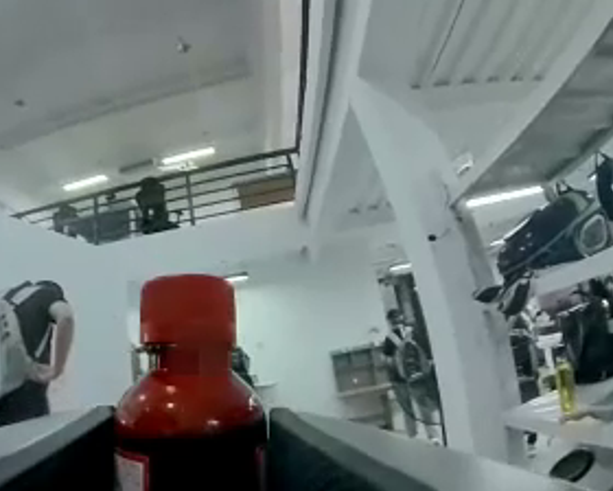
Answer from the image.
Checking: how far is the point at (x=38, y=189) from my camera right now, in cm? Roughly 570.3 cm from the viewpoint.
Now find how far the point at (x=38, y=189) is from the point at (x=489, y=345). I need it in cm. Around 809.2 cm, point to point.
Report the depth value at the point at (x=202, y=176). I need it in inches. Estimated at 176.4 in.
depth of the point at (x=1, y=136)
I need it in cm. 414.7 cm.
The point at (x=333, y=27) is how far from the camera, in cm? Looks like 170.6 cm.
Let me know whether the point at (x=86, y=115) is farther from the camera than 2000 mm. yes
